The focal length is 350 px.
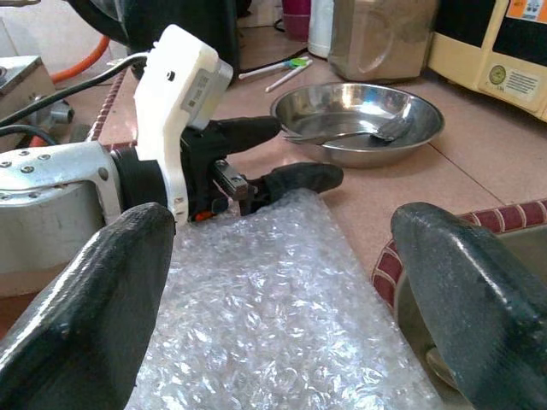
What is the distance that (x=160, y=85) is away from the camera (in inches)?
7.39

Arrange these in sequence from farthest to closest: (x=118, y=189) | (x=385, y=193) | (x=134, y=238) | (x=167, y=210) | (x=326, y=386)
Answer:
(x=385, y=193) → (x=118, y=189) → (x=326, y=386) → (x=167, y=210) → (x=134, y=238)

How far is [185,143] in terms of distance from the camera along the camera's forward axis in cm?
20.1

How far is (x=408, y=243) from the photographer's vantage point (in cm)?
9.0

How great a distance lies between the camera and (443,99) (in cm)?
42.2

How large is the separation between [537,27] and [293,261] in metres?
0.33

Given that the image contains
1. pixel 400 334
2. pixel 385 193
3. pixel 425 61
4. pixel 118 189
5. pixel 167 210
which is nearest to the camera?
pixel 167 210

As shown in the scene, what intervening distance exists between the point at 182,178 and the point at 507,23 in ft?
1.18

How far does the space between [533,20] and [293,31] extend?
452mm

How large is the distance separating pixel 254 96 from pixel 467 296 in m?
0.42

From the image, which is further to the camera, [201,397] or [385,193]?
[385,193]

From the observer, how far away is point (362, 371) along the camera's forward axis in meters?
0.12

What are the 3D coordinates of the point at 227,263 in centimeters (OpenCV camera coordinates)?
(-2.4, 3.4, 17.9)

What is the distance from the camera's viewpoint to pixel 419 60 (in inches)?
17.58

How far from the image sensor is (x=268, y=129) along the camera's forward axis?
0.909 feet

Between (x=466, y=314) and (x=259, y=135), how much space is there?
22.2 centimetres

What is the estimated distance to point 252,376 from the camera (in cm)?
12.5

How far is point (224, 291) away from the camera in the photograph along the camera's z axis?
0.515 ft

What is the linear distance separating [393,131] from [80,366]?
1.138 feet

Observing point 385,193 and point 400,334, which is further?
point 385,193

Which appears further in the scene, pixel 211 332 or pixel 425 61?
pixel 425 61

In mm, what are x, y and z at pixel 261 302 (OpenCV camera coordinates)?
(-5, 46, 150)

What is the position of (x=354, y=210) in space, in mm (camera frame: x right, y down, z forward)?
(63, 9, 260)
